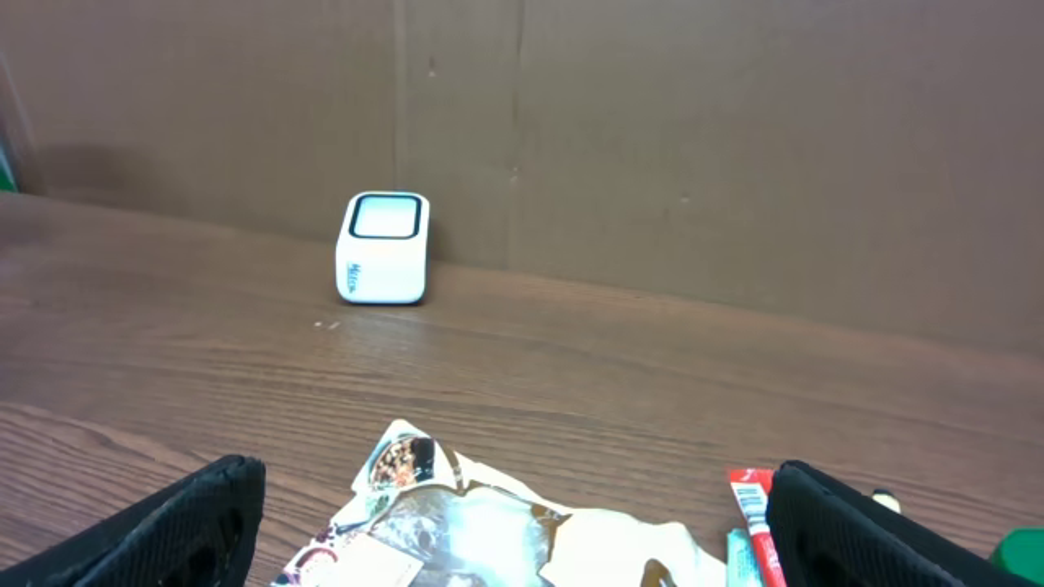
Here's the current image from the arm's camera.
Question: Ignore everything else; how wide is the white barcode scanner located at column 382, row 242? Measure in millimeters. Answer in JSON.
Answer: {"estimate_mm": 88}

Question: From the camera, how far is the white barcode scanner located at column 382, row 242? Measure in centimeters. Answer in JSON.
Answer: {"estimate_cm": 53.2}

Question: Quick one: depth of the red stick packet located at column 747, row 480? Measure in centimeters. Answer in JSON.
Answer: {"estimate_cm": 29.9}

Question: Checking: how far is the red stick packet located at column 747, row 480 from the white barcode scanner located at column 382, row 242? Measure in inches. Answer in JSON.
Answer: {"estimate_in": 15.3}

